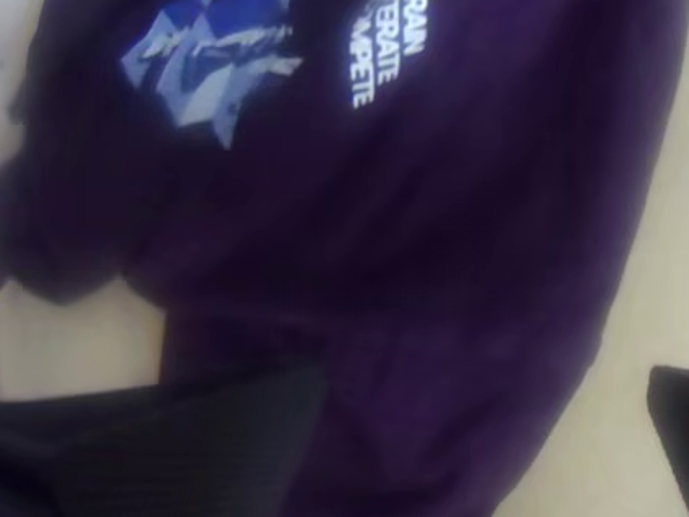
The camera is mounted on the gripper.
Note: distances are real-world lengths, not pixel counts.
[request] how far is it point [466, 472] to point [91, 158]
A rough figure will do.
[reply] Somewhere around 30 cm.
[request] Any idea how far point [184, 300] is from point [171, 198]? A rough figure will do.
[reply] ~5 cm
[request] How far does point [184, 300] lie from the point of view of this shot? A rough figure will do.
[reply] Depth: 25 cm.
